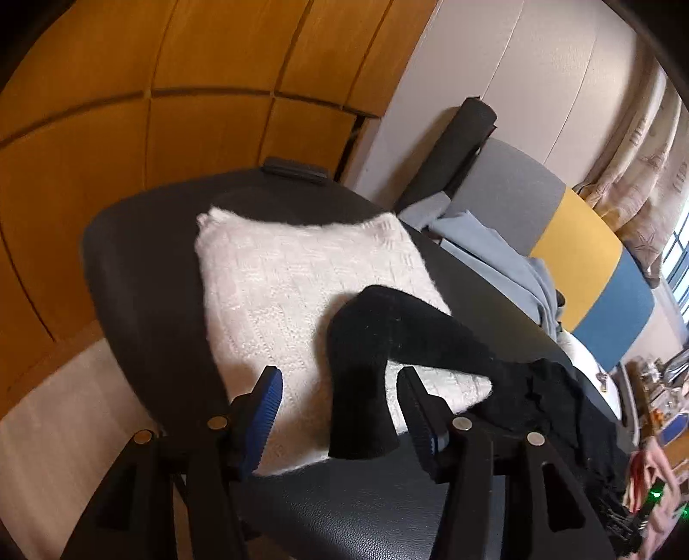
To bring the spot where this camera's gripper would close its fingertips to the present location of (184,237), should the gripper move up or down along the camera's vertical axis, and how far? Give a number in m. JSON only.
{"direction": "up", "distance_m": 0.114}

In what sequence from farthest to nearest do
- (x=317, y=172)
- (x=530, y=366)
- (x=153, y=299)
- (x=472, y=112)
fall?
(x=472, y=112) > (x=317, y=172) > (x=530, y=366) > (x=153, y=299)

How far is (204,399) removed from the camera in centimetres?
18.5

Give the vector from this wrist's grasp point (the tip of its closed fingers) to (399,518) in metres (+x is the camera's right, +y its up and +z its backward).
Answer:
(0.051, -0.153, -0.029)

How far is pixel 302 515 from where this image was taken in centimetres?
14.5

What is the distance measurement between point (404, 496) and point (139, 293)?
1.079ft

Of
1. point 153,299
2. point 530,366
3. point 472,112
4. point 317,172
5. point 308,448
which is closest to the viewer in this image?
point 308,448

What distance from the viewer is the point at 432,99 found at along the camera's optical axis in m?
0.897

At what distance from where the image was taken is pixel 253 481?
154mm

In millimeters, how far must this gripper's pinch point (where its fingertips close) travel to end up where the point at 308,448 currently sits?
60

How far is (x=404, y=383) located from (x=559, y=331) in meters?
1.069

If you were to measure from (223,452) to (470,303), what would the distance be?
44.9cm

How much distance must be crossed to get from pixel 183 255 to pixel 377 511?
0.344m

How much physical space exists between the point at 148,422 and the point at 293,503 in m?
0.130

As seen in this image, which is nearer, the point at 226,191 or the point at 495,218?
the point at 226,191

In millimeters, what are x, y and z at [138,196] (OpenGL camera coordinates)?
(-351, 173, -335)

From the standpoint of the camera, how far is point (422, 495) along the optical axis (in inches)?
7.07

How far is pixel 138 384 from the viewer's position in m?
0.166

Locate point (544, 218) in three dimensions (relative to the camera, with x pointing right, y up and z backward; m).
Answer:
(0.826, 0.312, -0.790)

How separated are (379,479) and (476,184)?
1090 millimetres

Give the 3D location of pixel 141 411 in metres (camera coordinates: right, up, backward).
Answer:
(-0.161, -0.093, -0.154)

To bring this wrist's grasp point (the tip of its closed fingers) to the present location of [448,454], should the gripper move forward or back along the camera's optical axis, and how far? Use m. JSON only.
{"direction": "back", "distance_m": 0.064}

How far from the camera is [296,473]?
0.557ft

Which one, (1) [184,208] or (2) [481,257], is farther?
(2) [481,257]

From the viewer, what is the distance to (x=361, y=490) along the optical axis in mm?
173

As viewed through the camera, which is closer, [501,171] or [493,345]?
[493,345]

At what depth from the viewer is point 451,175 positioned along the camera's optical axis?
3.215 feet
